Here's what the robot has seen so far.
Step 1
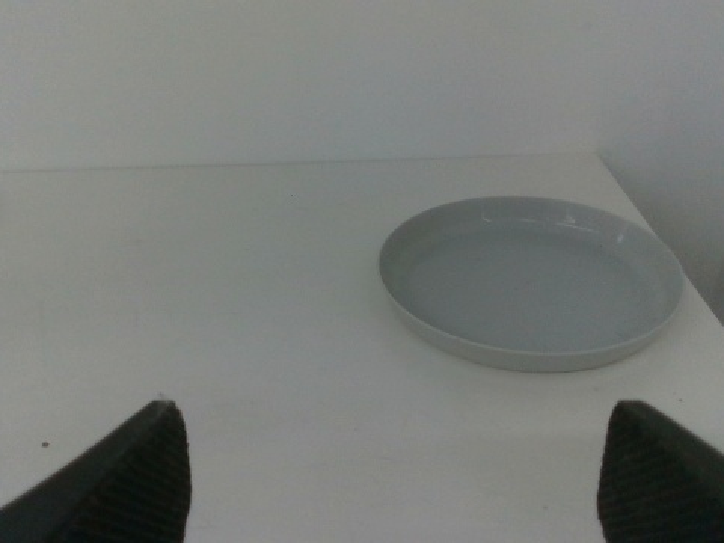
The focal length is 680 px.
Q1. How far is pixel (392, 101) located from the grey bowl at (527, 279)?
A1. Roughly 233 millimetres in a straight line.

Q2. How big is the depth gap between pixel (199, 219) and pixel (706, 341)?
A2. Estimated 146 millimetres.

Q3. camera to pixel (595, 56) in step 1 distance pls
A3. Estimated at 578 millimetres.

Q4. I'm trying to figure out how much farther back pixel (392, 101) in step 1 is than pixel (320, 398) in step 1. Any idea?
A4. by 238 millimetres

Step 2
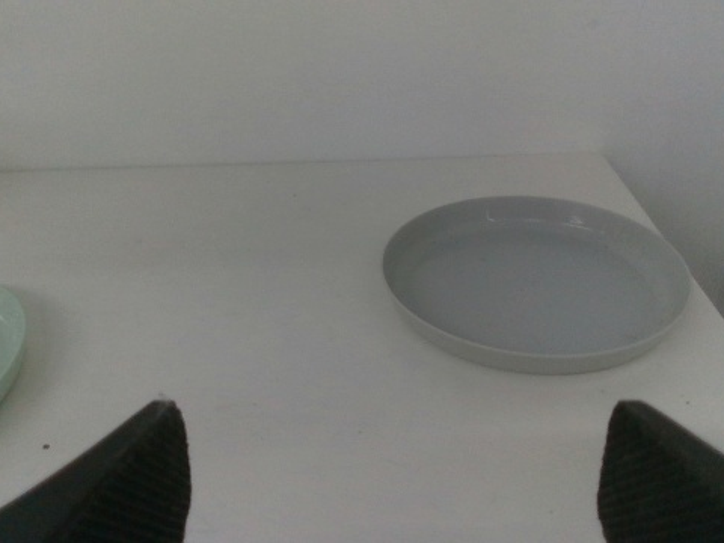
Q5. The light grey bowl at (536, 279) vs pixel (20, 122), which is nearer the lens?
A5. Closer: the light grey bowl at (536, 279)

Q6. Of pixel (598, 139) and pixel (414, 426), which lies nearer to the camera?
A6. The closer one is pixel (414, 426).

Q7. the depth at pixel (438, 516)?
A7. Depth: 293 millimetres.

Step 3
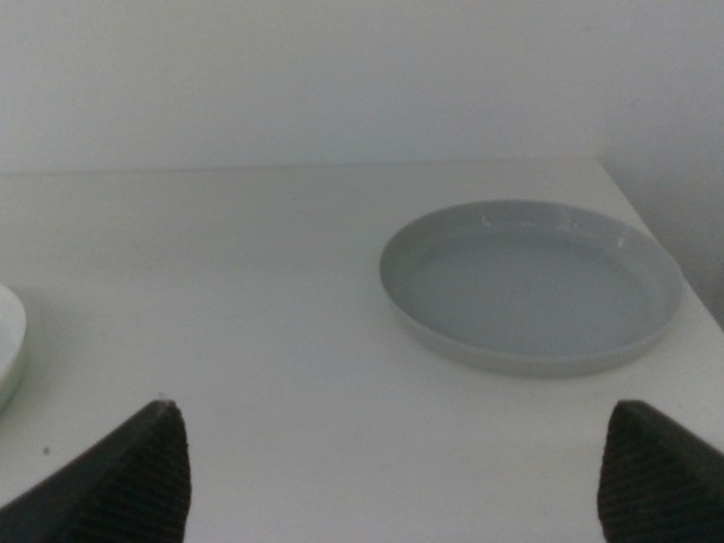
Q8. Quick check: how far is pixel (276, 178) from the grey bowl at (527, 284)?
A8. ~261 millimetres

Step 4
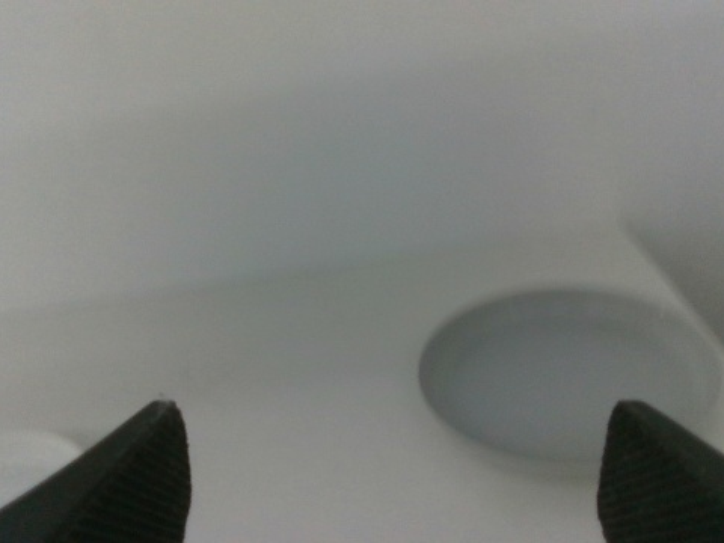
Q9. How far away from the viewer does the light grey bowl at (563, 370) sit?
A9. Somewhere near 440 millimetres.

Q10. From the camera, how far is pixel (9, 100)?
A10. About 566 millimetres.

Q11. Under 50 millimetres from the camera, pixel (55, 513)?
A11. no

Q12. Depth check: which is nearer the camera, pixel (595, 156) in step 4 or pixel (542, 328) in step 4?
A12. Should be pixel (542, 328) in step 4.

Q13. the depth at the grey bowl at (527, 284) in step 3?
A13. It's 441 millimetres away.

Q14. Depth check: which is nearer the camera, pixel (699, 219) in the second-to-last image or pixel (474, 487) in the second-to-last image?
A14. pixel (474, 487) in the second-to-last image

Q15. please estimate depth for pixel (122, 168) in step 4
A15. The camera is 601 millimetres from pixel (122, 168) in step 4.

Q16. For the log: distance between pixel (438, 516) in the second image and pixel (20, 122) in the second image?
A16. Close to 519 millimetres.

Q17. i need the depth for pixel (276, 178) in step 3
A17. That's 604 millimetres.

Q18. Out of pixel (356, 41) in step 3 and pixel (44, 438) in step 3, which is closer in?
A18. pixel (44, 438) in step 3

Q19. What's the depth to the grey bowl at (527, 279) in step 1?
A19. 442 millimetres or so.

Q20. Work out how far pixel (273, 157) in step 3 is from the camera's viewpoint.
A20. Its depth is about 626 millimetres.

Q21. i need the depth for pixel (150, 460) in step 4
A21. 99 millimetres or so.

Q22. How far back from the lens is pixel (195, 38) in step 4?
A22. Estimated at 542 millimetres.

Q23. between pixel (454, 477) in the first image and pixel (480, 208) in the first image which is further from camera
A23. It's pixel (480, 208) in the first image.

